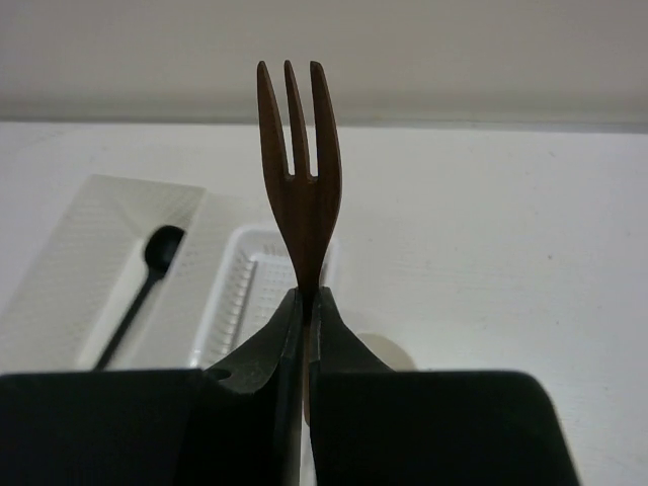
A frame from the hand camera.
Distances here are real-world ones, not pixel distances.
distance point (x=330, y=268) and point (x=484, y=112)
0.290 m

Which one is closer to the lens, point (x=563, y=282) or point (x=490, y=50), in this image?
point (x=563, y=282)

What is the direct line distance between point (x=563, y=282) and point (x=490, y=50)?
0.254 m

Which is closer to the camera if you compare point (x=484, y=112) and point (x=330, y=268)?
point (x=330, y=268)

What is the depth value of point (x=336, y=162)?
0.121 m

